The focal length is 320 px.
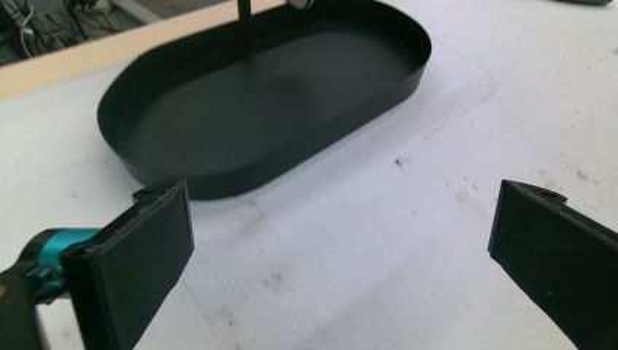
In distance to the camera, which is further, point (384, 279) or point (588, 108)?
point (588, 108)

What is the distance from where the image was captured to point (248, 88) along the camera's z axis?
28.6 centimetres

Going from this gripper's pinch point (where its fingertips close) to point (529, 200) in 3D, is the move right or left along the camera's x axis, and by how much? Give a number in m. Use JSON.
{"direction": "right", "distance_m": 0.048}

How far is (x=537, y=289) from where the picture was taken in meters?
0.079

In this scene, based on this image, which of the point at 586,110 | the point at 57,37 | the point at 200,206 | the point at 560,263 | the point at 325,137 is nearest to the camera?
the point at 560,263

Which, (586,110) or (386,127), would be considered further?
(586,110)

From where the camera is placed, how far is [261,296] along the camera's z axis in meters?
0.184

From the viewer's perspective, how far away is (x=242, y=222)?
21.0 centimetres

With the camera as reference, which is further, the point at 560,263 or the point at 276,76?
the point at 276,76

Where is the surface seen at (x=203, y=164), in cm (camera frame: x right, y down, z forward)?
(-7.9, -0.8, 23.5)

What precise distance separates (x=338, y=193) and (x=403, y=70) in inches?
6.37

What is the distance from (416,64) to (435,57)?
0.034m

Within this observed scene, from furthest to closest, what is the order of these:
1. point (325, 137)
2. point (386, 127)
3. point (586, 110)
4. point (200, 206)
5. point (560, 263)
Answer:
point (586, 110), point (386, 127), point (325, 137), point (200, 206), point (560, 263)

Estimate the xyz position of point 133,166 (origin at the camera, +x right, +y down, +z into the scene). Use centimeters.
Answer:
(-11.3, -0.5, 20.3)

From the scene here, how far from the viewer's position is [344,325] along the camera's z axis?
176 mm

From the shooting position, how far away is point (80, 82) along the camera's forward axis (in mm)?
283

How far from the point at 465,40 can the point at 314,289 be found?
32.7 centimetres

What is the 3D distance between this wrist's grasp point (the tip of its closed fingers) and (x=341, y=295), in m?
0.097

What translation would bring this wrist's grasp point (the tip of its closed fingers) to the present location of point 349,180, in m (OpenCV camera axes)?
(0.020, -0.004, 0.121)

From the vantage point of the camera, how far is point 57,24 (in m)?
1.250

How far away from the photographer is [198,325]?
6.80 inches

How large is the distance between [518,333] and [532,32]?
14.01 inches

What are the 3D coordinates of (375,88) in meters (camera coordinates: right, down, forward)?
(0.062, -0.081, 0.296)

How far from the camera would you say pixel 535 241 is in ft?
0.262

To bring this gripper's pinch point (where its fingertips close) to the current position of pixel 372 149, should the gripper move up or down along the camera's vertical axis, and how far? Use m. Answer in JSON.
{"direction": "up", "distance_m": 0.028}

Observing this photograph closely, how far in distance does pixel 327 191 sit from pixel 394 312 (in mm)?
89

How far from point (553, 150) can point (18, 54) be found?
5.192ft
